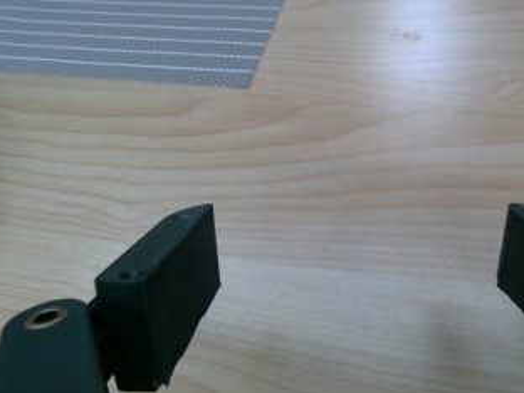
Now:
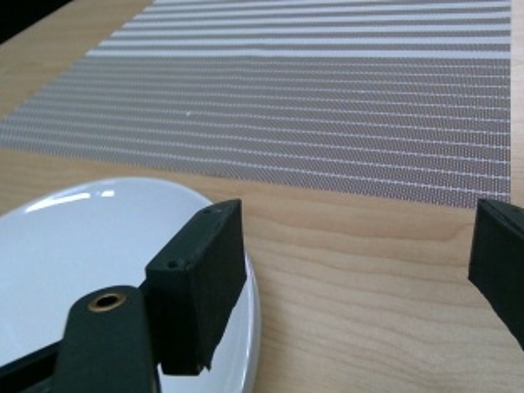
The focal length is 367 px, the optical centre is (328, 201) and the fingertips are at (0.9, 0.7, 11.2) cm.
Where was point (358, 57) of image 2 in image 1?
out of view
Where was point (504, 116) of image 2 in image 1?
[276, 4]
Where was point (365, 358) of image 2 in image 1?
[63, 223]
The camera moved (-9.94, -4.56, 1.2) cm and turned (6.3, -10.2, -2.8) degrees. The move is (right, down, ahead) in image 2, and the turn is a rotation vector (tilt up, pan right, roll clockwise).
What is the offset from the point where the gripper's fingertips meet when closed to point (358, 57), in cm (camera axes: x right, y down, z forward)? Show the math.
Same point in image 1: out of view, so can't triangulate
Depth ≈ 31.5 cm
Right of the camera = (x − centre x) × depth ÷ focal length = (358 − 328) × 31.5 ÷ 367 = 2.6 cm
Down from the camera = (y − centre y) × depth ÷ focal length = (57 − 201) × 31.5 ÷ 367 = -12.4 cm
Offset = (right, down, depth) − fingertips = (2.6, -12.4, 31.5) − (0.9, 0.7, 11.2) = (1.7, -13.1, 20.3) cm
If I closed now, would that point be between the fingertips? no
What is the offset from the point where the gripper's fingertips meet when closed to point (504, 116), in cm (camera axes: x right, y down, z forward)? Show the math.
Same point in image 1: (276, 4)
Lens distortion: small
Corrected for the turn = (276, 4) rotated by (-6.3, 10.2, 2.8) degrees = (351, 54)
Shift in x = 351 − 504 = -153 px
Pixels from centre = 351 − 328 = 23 px
Depth = (focal length × move right − pixels from centre × move ahead) ÷ shift = (367 × (-9.94) − 23 × 1.2) ÷ (-153) = (-3647.98 − 27.6) ÷ (-153) = -3675.58 ÷ (-153) = 24.0 cm
Right of the camera = (x − centre x) × depth ÷ focal length = (504 − 328) × 24.0 ÷ 367 = 11.5 cm
Down from the camera = (y − centre y) × depth ÷ focal length = (116 − 201) × 24.0 ÷ 367 = -5.6 cm
Offset = (right, down, depth) − fingertips = (11.5, -5.6, 24.0) − (0.9, 0.7, 11.2) = (10.6, -6.3, 12.8) cm
If I closed now, would that point be between the fingertips? no
